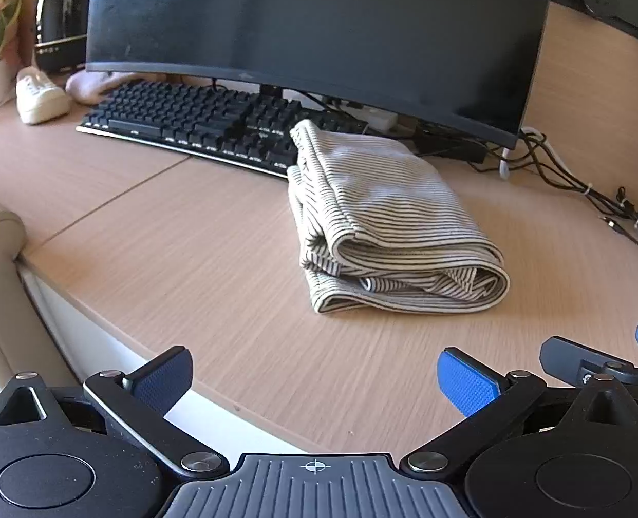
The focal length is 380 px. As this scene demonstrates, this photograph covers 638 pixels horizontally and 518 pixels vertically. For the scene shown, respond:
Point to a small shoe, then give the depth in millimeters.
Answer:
(40, 96), 523 millimeters

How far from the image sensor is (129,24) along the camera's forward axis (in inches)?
18.78

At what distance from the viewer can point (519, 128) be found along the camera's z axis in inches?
13.81

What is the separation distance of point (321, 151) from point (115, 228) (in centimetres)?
20.2

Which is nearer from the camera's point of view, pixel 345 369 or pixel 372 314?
pixel 345 369

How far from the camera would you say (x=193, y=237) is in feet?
1.053

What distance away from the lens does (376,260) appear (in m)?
0.246

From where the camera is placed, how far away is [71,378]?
0.349m

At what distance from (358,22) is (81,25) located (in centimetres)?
78.0

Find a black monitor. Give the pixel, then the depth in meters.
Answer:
(313, 11), 0.382 meters

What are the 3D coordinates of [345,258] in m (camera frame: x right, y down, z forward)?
(0.017, 0.000, 0.232)

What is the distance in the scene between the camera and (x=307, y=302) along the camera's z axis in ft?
0.907

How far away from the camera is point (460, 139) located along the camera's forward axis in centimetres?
52.3

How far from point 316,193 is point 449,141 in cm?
35.8

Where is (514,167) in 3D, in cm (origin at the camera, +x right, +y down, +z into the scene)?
(30.7, -14.3, 52.7)

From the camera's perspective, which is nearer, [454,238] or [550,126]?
[454,238]

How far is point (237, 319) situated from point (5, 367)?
25.2cm

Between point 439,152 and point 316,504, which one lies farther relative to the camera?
point 439,152

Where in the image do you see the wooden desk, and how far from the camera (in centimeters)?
(189, 247), 30.9 centimeters

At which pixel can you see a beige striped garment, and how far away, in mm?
(390, 222), 250 mm

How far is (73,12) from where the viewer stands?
25.24 inches
